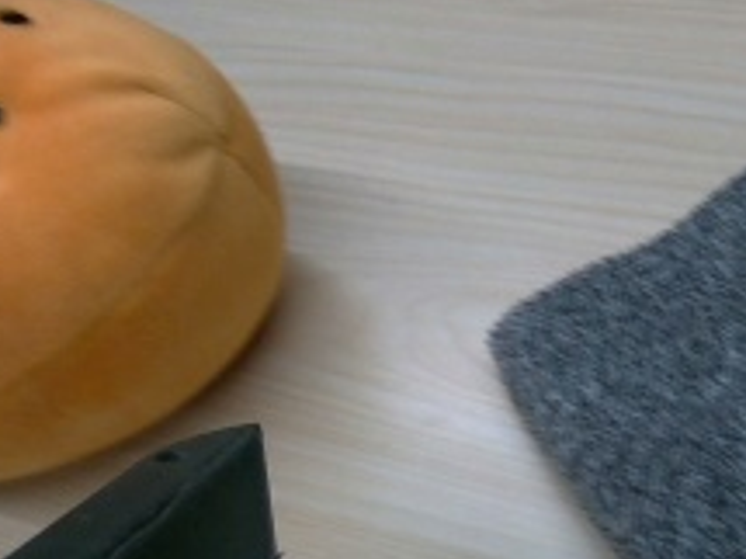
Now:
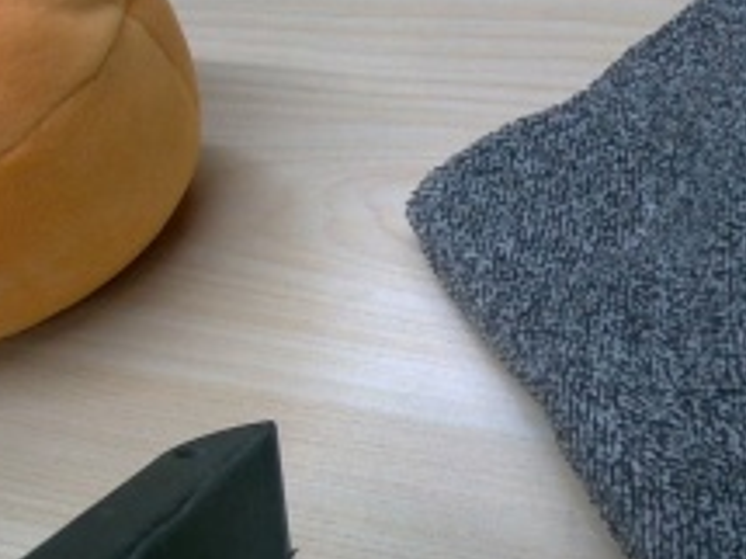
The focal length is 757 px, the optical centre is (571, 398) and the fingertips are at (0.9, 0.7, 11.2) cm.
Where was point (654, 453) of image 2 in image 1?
out of view
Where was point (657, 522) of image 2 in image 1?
out of view
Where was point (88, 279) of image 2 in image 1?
[180, 397]
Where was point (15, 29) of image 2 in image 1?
[127, 184]
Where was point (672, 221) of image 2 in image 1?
out of view
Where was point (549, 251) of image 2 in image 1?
[633, 398]
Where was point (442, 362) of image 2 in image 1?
[519, 499]
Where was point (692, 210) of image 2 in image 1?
out of view
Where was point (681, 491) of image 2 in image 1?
out of view
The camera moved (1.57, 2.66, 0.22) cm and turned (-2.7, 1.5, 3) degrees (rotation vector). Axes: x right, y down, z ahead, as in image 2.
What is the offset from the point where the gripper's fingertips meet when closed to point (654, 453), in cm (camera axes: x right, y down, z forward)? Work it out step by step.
Match in image 1: out of view, so can't triangulate
Depth ≈ 15.4 cm
Right of the camera = (x - centre x) · depth / focal length = (654 - 571) · 15.4 / 757 = 1.7 cm
Down from the camera = (y - centre y) · depth / focal length = (453 - 398) · 15.4 / 757 = 1.1 cm
From the fingertips = (right, down, depth) - fingertips = (1.7, 1.1, 15.4) - (0.9, 0.7, 11.2) = (0.8, 0.4, 4.2) cm
Between the fingers? no
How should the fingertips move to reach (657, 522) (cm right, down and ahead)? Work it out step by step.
Match in image 1: out of view, so can't triangulate
Depth ≈ 14.8 cm
Right of the camera = (x - centre x) · depth / focal length = (657 - 571) · 14.8 / 757 = 1.7 cm
Down from the camera = (y - centre y) · depth / focal length = (522 - 398) · 14.8 / 757 = 2.4 cm
From the fingertips = (right, down, depth) - fingertips = (1.7, 2.4, 14.8) - (0.9, 0.7, 11.2) = (0.8, 1.7, 3.6) cm
Between the fingers? no
